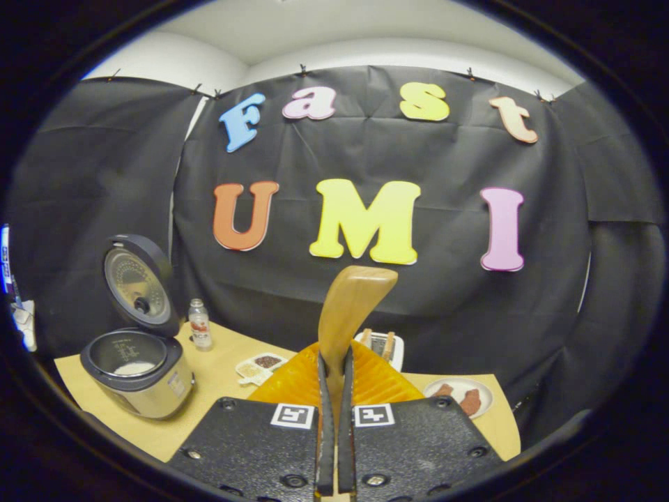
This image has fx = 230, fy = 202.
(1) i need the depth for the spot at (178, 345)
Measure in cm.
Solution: 36.1 centimetres.
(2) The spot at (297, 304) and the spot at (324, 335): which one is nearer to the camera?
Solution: The spot at (324, 335).
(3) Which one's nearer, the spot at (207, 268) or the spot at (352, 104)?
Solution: The spot at (352, 104).
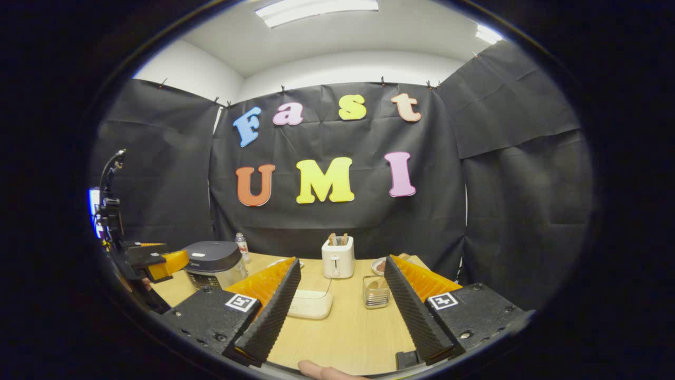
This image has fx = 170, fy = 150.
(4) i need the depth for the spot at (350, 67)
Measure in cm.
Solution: 117.4 centimetres.
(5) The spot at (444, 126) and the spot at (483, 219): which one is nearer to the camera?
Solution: The spot at (483, 219).
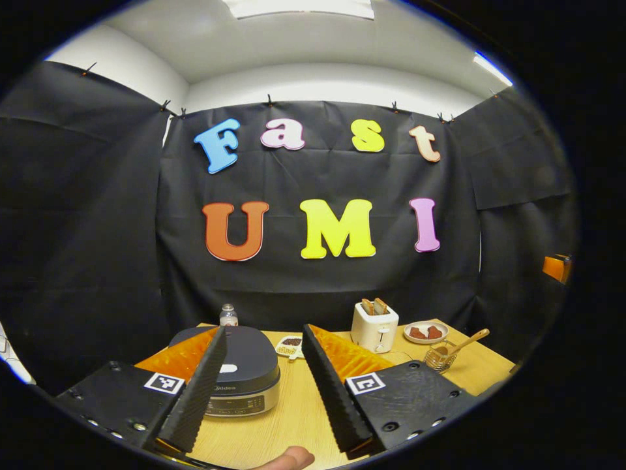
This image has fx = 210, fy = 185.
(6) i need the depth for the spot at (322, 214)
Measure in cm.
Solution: 89.3 centimetres.
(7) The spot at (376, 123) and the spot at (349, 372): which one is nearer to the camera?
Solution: The spot at (349, 372).
